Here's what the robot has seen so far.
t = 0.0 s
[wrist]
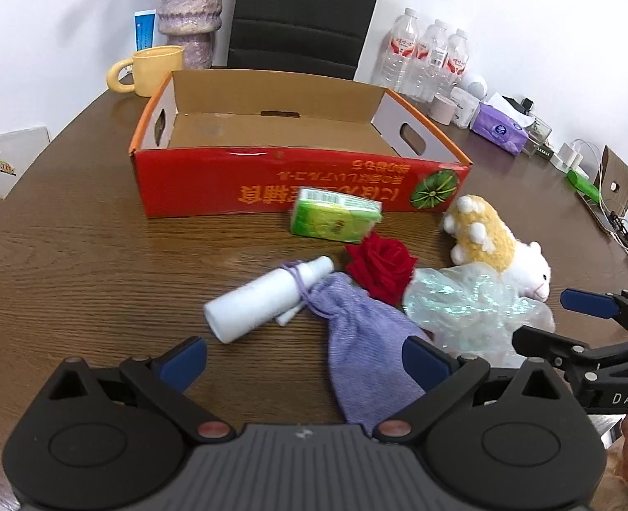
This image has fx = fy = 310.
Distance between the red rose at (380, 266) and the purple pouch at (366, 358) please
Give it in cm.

6.8 centimetres

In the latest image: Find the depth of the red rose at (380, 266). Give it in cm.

22.0 centimetres

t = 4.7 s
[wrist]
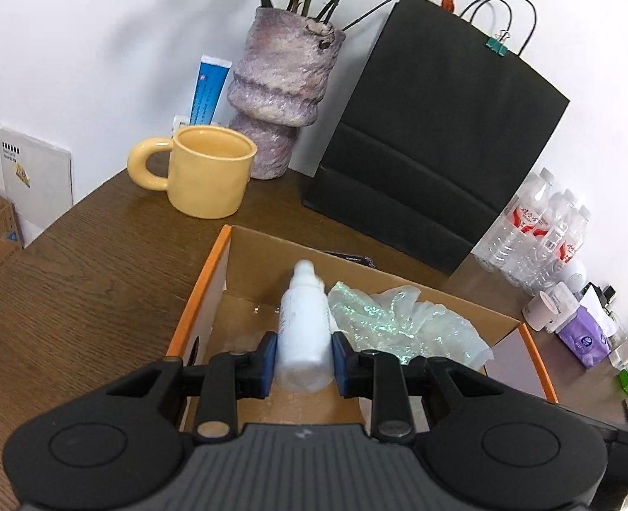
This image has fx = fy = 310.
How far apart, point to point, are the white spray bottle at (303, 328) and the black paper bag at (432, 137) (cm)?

31.3 centimetres

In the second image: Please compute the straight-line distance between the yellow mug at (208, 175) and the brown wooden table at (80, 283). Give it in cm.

16.5 centimetres

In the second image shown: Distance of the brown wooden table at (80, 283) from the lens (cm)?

20.7 centimetres

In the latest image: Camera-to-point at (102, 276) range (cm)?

22.2 centimetres

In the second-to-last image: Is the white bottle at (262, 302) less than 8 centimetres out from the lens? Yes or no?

no

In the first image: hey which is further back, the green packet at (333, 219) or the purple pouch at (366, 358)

the green packet

